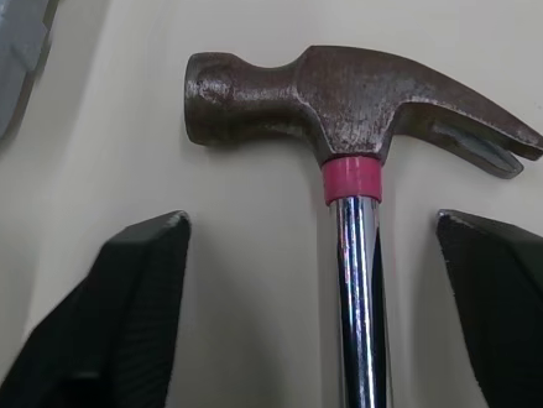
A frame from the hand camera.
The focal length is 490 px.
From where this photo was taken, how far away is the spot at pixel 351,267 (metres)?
The depth is 0.093 metres.

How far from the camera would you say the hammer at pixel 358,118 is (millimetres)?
Its depth is about 97 millimetres.

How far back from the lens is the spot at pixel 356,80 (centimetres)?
I'd say 9.9 centimetres.

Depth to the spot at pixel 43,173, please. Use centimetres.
Roughly 10.7 centimetres.

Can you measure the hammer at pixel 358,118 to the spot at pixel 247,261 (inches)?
Around 1.5 inches, point to point.

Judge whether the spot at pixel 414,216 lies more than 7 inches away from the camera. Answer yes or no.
No.

